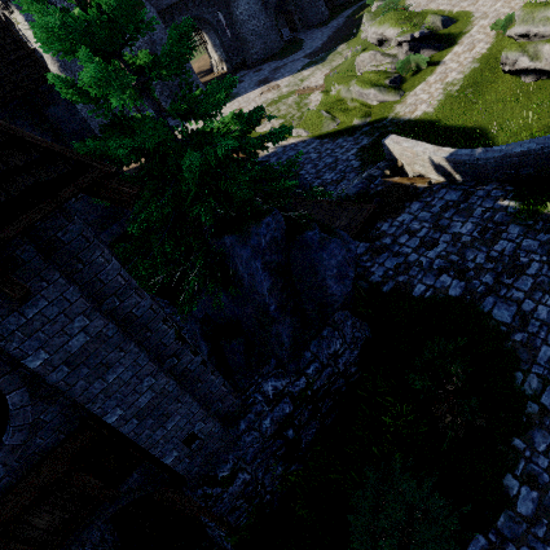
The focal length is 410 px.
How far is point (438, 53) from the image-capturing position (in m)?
21.4

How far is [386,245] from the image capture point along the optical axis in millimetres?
10691

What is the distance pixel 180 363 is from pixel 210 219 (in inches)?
106

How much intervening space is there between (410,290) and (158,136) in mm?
6396

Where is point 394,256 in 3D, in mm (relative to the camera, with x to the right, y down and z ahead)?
(3040, -484, 10245)

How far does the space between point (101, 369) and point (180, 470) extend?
106 inches

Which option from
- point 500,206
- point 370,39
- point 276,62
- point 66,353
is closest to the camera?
point 66,353

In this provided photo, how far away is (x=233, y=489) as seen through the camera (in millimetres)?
8120

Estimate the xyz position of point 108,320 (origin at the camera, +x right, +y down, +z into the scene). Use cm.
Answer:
(-221, 58, 583)

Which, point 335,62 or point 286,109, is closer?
point 286,109

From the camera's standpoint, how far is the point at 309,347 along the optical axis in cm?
875

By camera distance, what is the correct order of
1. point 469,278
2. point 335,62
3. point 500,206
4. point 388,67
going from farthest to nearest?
point 335,62 > point 388,67 > point 500,206 > point 469,278

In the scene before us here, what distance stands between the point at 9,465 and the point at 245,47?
165 feet

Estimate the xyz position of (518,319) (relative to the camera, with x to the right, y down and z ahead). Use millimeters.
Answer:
(4993, 883, 8156)

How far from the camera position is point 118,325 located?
614 centimetres

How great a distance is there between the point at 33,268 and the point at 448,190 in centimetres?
1005

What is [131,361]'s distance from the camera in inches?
245

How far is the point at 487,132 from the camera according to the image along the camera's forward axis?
15539mm

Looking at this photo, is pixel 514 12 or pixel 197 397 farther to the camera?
pixel 514 12

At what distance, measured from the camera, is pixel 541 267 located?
27.6 feet

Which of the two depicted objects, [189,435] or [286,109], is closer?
[189,435]

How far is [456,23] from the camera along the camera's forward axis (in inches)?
893

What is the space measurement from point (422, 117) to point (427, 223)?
1009 centimetres
